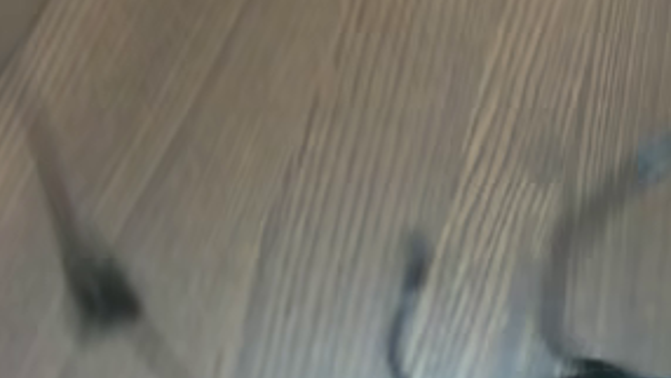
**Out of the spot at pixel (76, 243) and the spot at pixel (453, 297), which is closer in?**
the spot at pixel (453, 297)

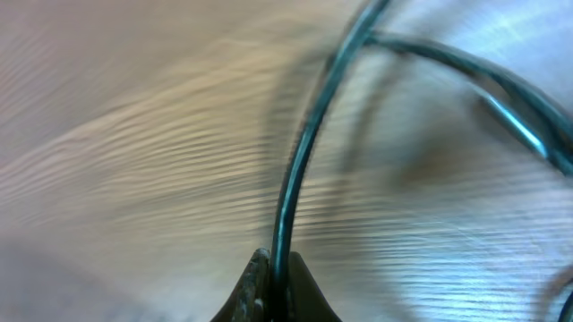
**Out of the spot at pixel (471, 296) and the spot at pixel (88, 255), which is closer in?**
the spot at pixel (471, 296)

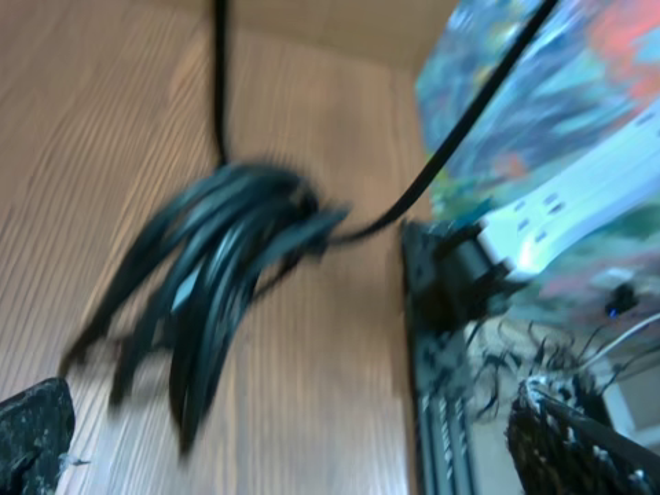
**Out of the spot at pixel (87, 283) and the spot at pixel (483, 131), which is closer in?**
the spot at pixel (87, 283)

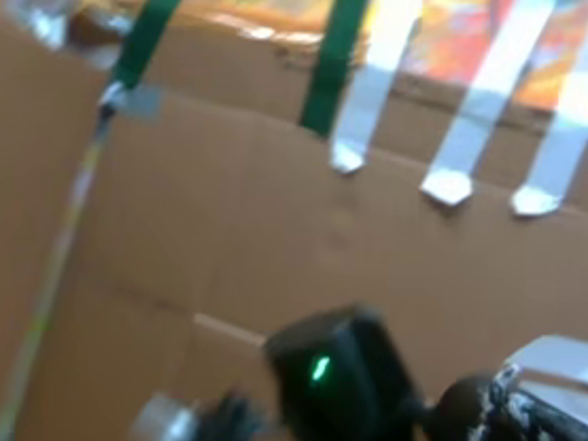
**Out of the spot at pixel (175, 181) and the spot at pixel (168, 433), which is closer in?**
the spot at pixel (168, 433)

